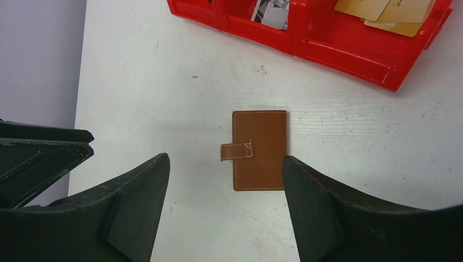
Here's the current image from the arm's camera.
1. Does the hand's line of travel pass the printed card seen at (271, 11) at a distance of 50 mm or less?
no
2. Along the gripper's forward direction, how far do the fingertips have left to the printed card seen at (271, 11), in mm?
about 261 mm
3. What forward distance along the tool axis separates the fingertips from the red three-compartment tray seen at (349, 52), in mm?
about 141 mm
4. Check: the red three-compartment tray seen at (349, 52) lies to the left of the end effector?
no
